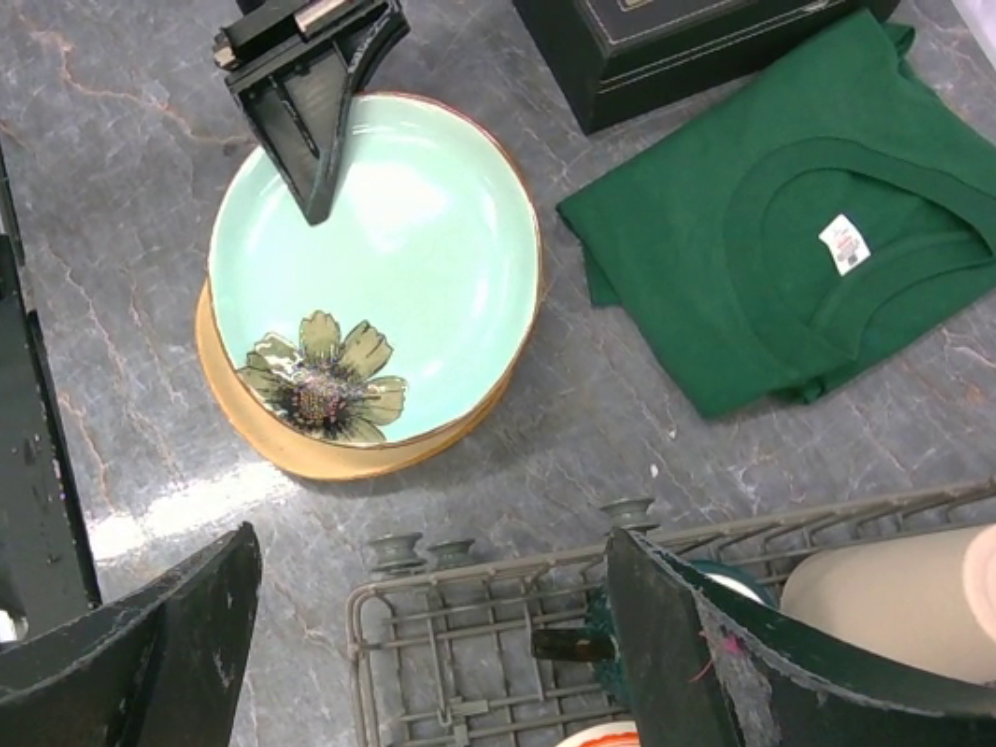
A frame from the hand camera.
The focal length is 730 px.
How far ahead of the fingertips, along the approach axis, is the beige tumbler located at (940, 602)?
71 millimeters forward.
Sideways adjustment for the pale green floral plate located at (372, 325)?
Best guess: 37 millimeters left.
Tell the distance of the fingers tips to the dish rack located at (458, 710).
It's 303 millimeters.
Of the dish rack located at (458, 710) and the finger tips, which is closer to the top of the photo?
The finger tips are nearer the top of the photo than the dish rack located at (458, 710).
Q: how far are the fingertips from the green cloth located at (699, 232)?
398 millimeters in a straight line.
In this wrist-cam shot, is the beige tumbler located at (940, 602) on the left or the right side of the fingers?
Going by the photo, right.
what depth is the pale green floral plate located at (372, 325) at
431 millimeters or so.
